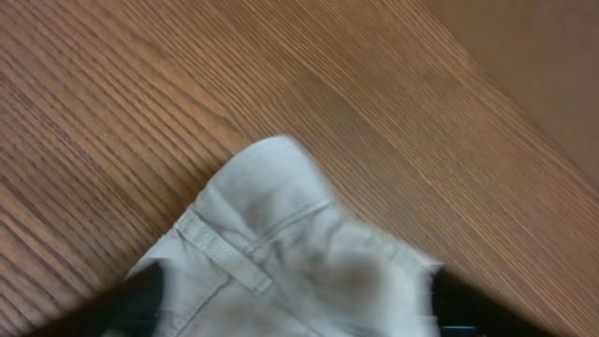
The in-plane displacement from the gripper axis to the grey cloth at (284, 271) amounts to 1.0 centimetres left and 7.3 centimetres down.
